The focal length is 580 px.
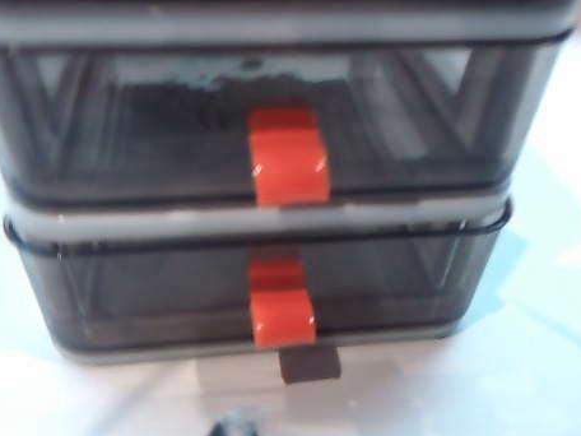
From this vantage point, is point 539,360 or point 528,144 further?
point 528,144

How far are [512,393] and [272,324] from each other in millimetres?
79

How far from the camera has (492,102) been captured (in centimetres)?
12.1

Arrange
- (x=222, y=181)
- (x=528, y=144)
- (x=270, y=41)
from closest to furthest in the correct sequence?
(x=270, y=41) → (x=222, y=181) → (x=528, y=144)

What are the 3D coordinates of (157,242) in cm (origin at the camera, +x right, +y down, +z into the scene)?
(-3.0, 0.6, 13.2)

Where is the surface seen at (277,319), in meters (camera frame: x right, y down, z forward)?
(-0.003, 0.025, 0.141)

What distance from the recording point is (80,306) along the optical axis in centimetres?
14.4

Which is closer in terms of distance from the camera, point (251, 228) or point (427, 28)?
point (427, 28)

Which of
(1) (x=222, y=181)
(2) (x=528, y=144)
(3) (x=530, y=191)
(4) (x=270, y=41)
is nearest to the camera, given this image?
(4) (x=270, y=41)

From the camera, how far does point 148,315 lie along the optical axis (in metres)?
0.15

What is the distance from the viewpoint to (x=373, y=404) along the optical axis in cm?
16.4

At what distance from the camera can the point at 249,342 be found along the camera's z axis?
167 mm

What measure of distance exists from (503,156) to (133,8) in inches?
3.33

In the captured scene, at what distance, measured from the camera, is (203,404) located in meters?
0.16

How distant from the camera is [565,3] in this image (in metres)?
0.11

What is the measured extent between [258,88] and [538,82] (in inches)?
2.27

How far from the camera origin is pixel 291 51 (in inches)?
4.18

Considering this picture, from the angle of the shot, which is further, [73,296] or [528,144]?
[528,144]

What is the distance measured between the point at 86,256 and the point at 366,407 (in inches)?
3.42

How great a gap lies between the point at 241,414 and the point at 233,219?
6.2 cm

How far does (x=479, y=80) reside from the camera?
11.7cm

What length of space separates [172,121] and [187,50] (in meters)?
0.02

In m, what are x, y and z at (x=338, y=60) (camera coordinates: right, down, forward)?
(0.009, -0.031, 0.112)
